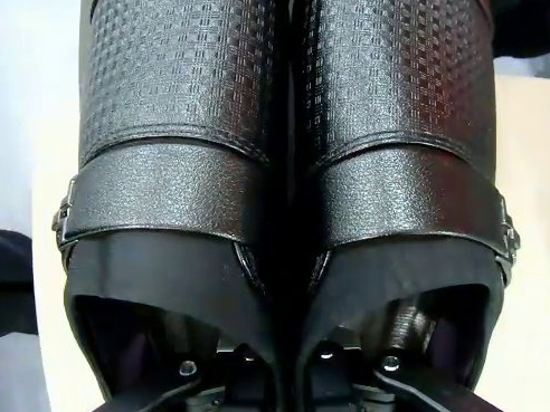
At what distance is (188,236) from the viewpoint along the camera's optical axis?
0.334ft

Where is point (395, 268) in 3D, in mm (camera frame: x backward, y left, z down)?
(-100, -31, 16)

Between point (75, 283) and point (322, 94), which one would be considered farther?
point (322, 94)

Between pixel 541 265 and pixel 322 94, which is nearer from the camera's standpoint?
pixel 322 94

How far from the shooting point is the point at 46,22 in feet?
4.039

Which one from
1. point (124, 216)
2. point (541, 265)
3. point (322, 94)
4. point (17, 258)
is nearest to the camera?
point (124, 216)

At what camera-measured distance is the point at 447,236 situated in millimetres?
101

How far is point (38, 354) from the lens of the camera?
116.1cm

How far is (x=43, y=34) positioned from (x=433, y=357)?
62.21 inches

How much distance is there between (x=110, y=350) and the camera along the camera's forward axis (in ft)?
0.391

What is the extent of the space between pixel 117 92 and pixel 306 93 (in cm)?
6.0

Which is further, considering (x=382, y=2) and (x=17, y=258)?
(x=17, y=258)

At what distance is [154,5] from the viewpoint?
115mm

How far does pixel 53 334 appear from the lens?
292mm

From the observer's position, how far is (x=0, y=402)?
112.8cm

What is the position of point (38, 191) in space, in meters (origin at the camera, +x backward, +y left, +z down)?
(-0.304, 0.201, -0.011)

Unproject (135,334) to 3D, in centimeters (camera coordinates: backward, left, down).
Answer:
(-12.7, 4.7, 4.3)

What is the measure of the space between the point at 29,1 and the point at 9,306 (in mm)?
1148

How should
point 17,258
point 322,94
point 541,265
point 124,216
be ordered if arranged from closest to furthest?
point 124,216 < point 322,94 < point 541,265 < point 17,258

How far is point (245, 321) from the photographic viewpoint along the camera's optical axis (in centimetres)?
10.5

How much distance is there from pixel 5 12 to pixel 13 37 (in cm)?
15.7

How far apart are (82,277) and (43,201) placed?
0.250 meters

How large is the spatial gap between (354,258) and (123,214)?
0.061 meters
